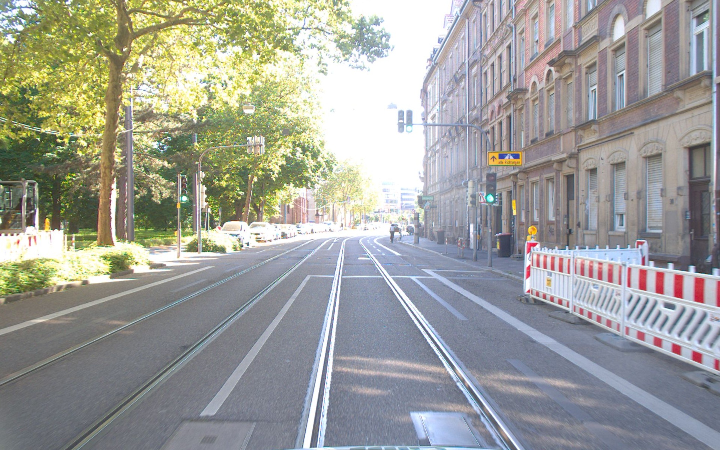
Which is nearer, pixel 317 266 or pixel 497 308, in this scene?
pixel 497 308

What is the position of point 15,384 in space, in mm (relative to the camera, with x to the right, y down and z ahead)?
(-3429, 1518, 5919)

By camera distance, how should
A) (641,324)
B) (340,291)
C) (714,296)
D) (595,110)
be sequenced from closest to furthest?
1. (714,296)
2. (641,324)
3. (340,291)
4. (595,110)

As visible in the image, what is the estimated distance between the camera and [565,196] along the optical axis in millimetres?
22106

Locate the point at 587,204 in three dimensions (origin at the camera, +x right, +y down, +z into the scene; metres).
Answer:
(7.28, -0.54, 19.90)

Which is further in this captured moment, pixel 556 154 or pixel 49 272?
pixel 556 154

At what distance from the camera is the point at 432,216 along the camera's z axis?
56.8 meters

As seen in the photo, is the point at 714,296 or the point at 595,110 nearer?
the point at 714,296

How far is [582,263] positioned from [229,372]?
621cm

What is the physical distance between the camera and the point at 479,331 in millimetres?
8752

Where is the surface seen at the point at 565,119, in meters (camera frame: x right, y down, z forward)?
(7.28, -3.55, 22.05)

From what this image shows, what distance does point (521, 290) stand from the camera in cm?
1464

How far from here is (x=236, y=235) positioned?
39589mm

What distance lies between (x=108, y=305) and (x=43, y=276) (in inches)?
134

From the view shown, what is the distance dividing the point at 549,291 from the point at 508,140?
64.1 ft

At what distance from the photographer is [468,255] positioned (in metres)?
30.5

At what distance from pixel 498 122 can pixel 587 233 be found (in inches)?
508

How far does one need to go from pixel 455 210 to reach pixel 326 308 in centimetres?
3401

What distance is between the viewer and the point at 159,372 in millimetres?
6317

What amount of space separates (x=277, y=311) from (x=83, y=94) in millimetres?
17472

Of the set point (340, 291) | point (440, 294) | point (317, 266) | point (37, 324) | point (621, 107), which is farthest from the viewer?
point (317, 266)

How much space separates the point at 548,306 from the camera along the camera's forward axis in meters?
11.6

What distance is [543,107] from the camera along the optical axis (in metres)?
24.2
